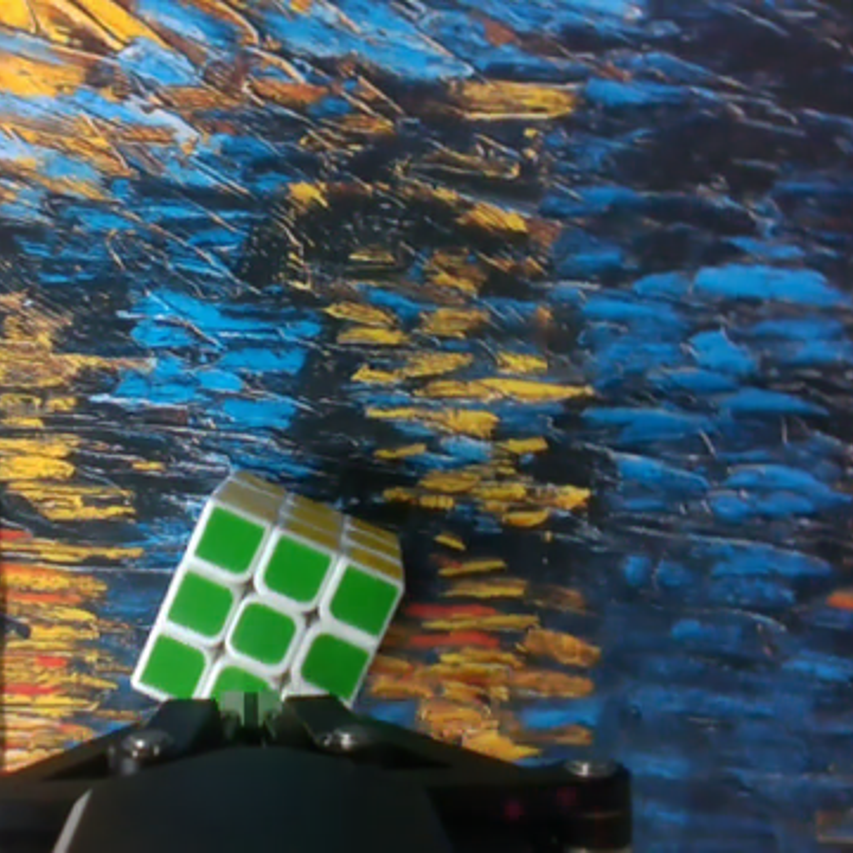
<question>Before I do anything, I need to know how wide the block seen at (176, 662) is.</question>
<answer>0.7 inches</answer>
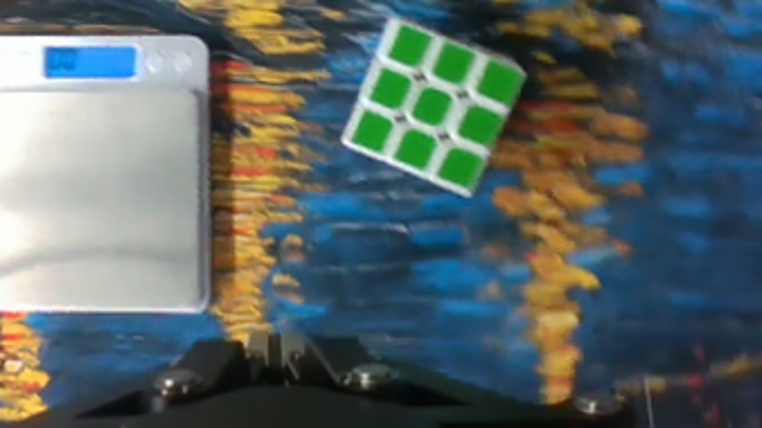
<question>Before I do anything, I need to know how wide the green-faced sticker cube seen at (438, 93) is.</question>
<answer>2.2 inches</answer>
